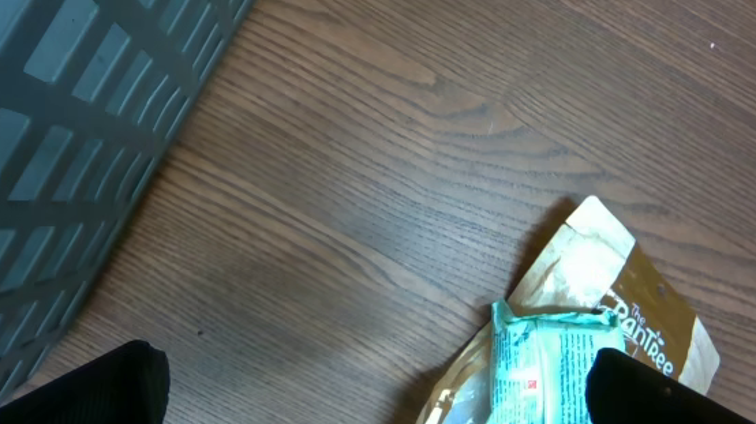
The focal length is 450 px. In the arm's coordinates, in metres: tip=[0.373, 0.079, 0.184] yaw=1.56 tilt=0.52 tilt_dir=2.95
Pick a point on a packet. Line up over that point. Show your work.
Packet: at (592, 271)
Spot straight below the gripper: (341, 278)
Gap right in the picture ≈ 0.150 m
Gap up in the picture ≈ 0.007 m
Picture right, in the arm's axes = (cos(yaw), sin(yaw)) = (cos(1.56), sin(1.56)) = (0.011, 1.000)
Picture up, in the arm's axes = (-sin(yaw), cos(yaw)) = (-1.000, 0.011)
Move = gap right · picture right + gap up · picture up = 0.150 · (0.011, 1.000) + 0.007 · (-1.000, 0.011) = (-0.005, 0.150) m
Goal = tip + move = (0.373, 0.079) + (-0.005, 0.150) = (0.368, 0.229) m
Distance to move = √((-0.005)² + 0.150²) = 0.150 m
Lined up before moving (within 0.02 m)? 0.150 ≥ 0.02, so no
